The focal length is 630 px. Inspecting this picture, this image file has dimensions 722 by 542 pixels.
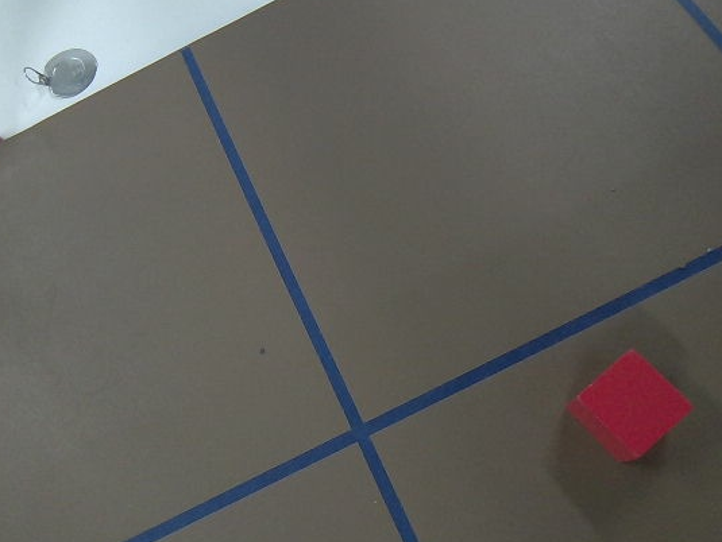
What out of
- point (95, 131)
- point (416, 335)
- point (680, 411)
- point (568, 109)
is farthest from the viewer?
point (95, 131)

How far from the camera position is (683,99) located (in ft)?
1.70

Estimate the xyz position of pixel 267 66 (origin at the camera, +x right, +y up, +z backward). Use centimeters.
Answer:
(-8.7, 19.0, -58.2)

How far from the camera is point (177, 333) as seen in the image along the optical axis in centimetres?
51.4

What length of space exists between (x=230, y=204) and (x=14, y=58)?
34.7 centimetres

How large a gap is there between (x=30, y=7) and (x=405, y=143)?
480 millimetres

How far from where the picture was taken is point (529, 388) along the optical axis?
0.46 m

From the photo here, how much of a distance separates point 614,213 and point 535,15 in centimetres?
19.6

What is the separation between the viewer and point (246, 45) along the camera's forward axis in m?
0.59

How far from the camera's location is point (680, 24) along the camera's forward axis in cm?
53.8

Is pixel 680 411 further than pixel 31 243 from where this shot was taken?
No

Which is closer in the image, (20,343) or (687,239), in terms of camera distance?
(687,239)

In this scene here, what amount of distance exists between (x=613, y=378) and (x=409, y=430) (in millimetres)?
147

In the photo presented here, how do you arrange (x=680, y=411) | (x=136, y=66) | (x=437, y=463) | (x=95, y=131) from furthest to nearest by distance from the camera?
(x=136, y=66) > (x=95, y=131) > (x=437, y=463) > (x=680, y=411)

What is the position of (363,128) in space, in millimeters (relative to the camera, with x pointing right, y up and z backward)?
(2, 124, -549)

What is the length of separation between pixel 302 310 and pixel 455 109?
216 millimetres

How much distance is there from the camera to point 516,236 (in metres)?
0.50

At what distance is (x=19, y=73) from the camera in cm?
67.0

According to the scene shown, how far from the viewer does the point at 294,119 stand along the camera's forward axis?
56.1cm

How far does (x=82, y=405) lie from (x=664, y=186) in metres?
0.50

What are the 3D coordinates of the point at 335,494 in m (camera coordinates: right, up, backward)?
(-0.019, -0.164, -0.459)

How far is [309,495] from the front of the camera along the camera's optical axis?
46.1 centimetres

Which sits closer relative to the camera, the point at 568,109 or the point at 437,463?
the point at 437,463
